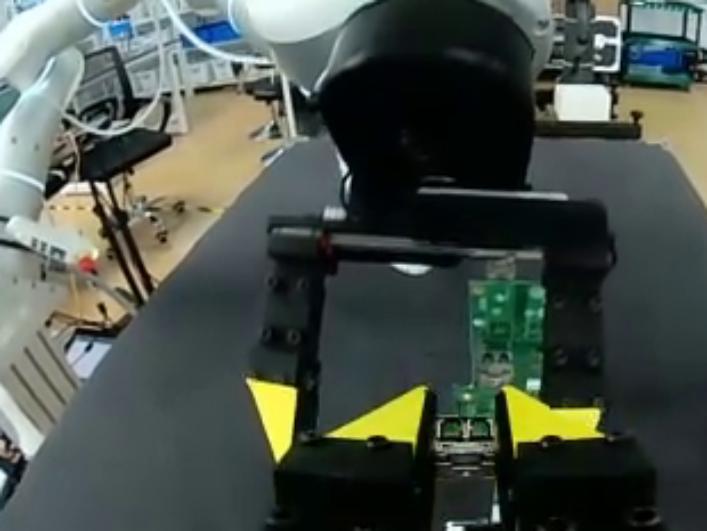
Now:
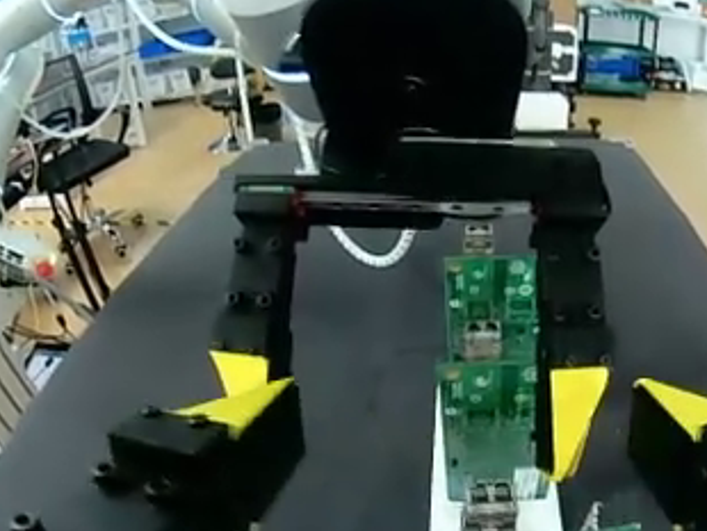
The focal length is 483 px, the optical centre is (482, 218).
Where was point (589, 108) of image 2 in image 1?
[632, 100]
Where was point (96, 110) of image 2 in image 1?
[137, 101]
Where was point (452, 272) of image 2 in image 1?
[476, 294]
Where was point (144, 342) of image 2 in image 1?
[185, 339]
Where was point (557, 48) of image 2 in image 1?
[600, 40]
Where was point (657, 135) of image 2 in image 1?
[699, 129]
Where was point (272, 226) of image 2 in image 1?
[302, 267]
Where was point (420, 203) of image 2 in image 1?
[439, 248]
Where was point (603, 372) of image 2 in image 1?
[595, 412]
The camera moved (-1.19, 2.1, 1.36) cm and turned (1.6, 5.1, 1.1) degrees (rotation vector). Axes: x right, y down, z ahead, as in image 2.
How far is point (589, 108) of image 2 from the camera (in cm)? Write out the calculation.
Match in image 1: (632, 100)
Lens distortion: too large to triangulate
Depth by eye ≈ 345.9 cm
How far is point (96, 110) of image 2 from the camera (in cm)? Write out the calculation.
Match in image 1: (137, 101)
Lens distortion: too large to triangulate
Depth by eye ≈ 180.8 cm
